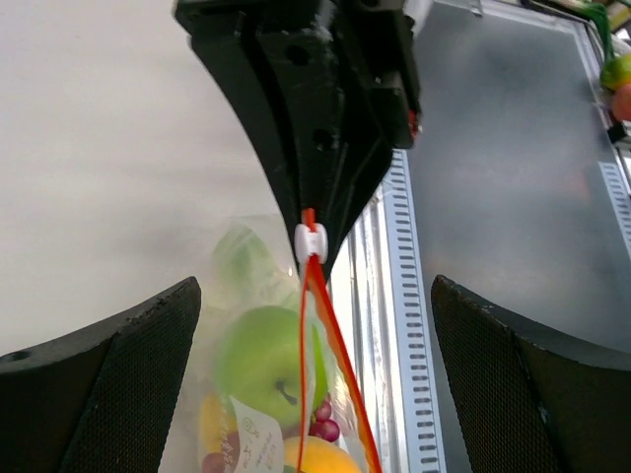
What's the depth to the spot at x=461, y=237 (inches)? Approx. 19.1 inches.
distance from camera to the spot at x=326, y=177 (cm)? Approx. 16.1 centimeters.
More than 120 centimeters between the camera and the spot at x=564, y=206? No.
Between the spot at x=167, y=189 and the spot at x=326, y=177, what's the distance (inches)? Approx. 11.9 inches.
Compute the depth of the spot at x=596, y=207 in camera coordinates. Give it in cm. Approx. 56.5 centimeters.
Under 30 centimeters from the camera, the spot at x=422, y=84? No.
